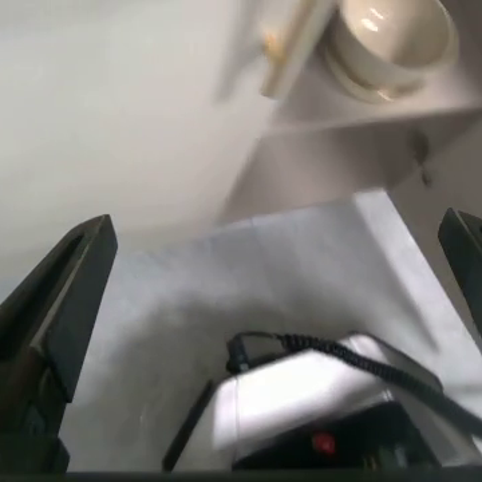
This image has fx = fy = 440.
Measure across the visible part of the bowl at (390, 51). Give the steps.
True size: about 14.3 cm
Endpoints: (323, 51), (458, 51)
Size in the image = 458 - 323 = 135 px
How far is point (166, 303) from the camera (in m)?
0.774
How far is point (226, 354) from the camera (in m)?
0.784
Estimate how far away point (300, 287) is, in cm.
85.3
